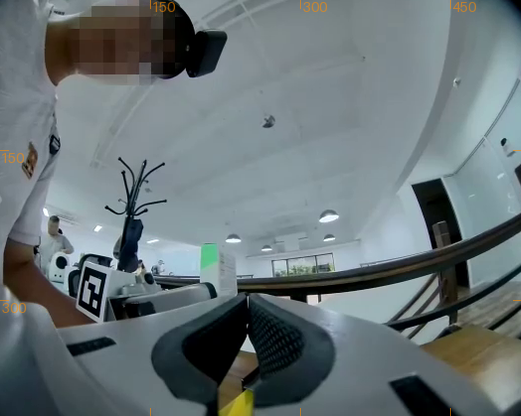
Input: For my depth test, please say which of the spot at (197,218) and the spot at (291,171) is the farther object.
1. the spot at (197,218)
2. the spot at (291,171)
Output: 1. the spot at (197,218)
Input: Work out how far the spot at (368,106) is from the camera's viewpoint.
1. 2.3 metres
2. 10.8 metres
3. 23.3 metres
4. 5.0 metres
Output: 1. 2.3 metres
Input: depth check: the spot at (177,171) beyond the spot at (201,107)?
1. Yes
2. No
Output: 1. Yes
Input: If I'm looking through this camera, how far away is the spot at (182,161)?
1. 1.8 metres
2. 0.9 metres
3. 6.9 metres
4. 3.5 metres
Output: 4. 3.5 metres
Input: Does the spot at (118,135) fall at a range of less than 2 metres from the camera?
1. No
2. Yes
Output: 1. No
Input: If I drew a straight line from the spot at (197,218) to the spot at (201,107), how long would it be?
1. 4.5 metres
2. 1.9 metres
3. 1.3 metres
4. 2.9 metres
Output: 1. 4.5 metres
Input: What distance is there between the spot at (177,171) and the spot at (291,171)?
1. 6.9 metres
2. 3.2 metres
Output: 2. 3.2 metres
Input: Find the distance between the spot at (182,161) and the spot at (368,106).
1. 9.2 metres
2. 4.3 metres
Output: 2. 4.3 metres
